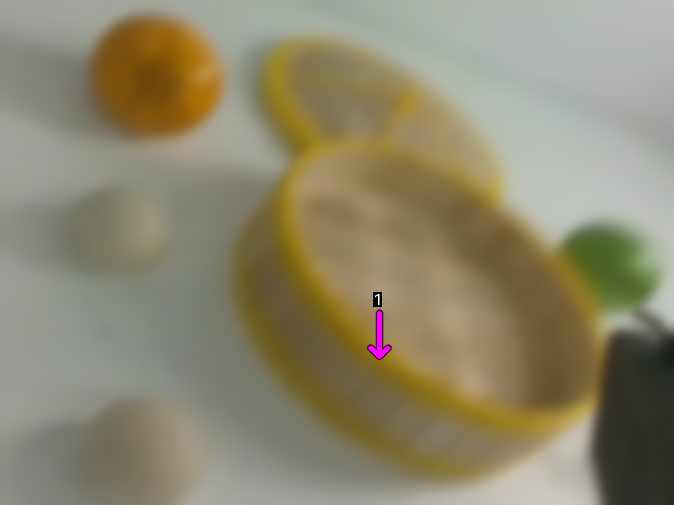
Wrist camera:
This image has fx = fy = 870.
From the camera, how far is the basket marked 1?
40.5 cm

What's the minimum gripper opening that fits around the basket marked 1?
19.1 cm

